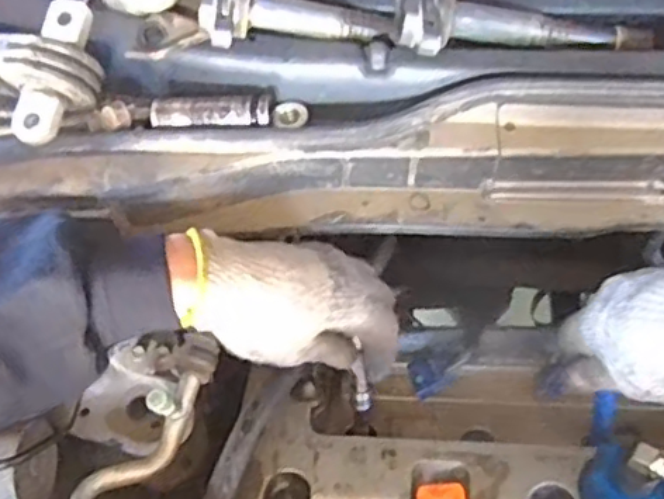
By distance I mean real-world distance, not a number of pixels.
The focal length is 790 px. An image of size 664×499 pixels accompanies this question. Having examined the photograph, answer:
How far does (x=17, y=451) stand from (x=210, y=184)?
8.97 inches

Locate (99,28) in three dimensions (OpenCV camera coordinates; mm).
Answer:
(-166, -158, 571)

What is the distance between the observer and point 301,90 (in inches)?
21.06

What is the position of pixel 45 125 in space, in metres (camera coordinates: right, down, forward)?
(-0.189, -0.082, 0.529)

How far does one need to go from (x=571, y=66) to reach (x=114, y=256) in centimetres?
31.5

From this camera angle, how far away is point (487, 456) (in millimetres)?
587

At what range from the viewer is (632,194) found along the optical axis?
54.9cm

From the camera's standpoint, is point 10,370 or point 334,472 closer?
point 10,370

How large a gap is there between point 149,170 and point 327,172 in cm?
12.1

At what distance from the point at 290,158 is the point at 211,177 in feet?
0.180

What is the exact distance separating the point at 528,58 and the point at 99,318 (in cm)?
31.8

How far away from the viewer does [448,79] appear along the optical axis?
51.8 cm

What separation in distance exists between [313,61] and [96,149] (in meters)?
0.156

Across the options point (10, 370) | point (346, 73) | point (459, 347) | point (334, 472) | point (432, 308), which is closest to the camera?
point (10, 370)

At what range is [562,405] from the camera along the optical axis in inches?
25.11

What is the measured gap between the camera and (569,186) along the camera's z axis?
545 mm

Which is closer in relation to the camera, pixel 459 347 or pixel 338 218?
pixel 338 218

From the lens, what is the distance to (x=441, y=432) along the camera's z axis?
651mm

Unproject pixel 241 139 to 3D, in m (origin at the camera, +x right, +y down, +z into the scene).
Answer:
(-0.058, -0.071, 0.513)

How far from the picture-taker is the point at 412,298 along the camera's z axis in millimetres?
1370

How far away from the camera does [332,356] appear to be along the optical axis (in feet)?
1.863

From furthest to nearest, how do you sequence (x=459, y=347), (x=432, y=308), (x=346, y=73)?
(x=432, y=308) > (x=459, y=347) > (x=346, y=73)

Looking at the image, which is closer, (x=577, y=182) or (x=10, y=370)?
(x=10, y=370)
